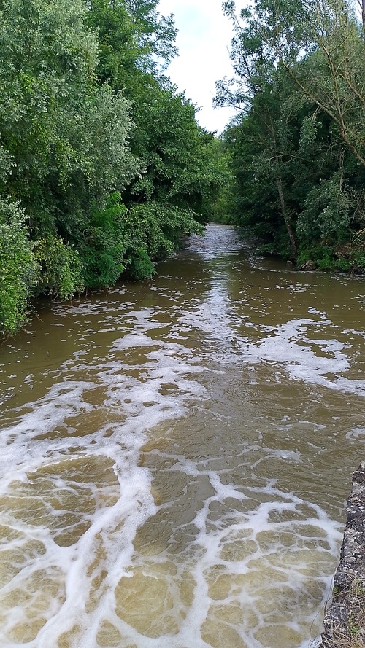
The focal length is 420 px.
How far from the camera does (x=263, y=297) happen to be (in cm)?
1374

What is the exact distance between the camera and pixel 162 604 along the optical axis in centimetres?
321

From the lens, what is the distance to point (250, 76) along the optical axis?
2031 cm

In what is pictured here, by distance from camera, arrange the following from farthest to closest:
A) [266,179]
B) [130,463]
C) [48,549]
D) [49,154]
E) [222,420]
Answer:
[266,179] > [49,154] > [222,420] > [130,463] > [48,549]

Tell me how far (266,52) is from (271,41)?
2.44 m

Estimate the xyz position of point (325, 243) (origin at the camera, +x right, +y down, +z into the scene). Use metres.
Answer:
(6.31, -3.57, 18.58)

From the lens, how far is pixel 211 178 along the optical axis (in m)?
17.2

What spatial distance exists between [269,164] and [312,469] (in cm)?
1756

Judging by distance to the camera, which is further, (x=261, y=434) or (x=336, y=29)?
(x=336, y=29)

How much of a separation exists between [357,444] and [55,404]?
436cm

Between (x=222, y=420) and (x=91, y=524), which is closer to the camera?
(x=91, y=524)

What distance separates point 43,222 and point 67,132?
220 centimetres

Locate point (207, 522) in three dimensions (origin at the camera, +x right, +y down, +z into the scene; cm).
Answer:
(24, 192, 407)

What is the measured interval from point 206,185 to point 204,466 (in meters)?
14.6

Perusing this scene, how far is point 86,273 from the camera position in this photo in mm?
13539

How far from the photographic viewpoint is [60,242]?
10.5 meters

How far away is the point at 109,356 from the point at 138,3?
24.6 metres

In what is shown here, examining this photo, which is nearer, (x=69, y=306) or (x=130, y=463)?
(x=130, y=463)

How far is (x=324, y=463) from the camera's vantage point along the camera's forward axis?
487cm

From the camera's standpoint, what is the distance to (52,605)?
127 inches

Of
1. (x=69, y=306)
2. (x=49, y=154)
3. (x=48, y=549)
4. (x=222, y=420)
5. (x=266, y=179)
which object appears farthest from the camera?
(x=266, y=179)

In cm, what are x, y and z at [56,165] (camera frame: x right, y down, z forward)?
(-287, -363, 962)

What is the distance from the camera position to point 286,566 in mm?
3502
